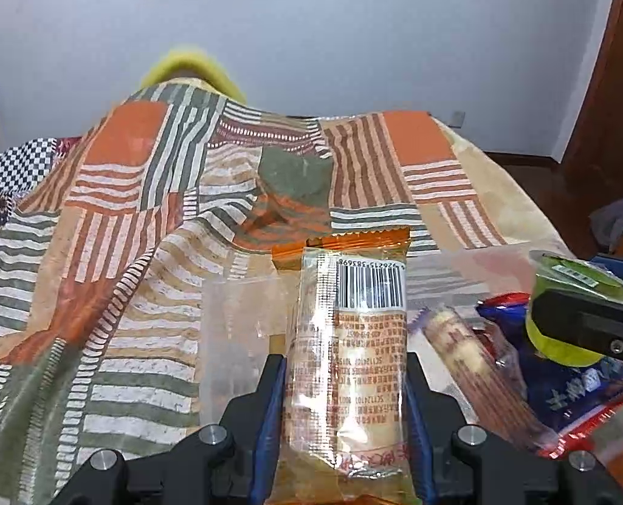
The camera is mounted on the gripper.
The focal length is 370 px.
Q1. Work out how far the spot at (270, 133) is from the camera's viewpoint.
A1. Maybe 0.67m.

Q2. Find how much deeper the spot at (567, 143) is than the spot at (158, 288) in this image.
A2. That's about 1.54m.

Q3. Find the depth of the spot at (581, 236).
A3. 1.47m or so.

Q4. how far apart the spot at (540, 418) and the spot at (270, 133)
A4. I get 0.63m.

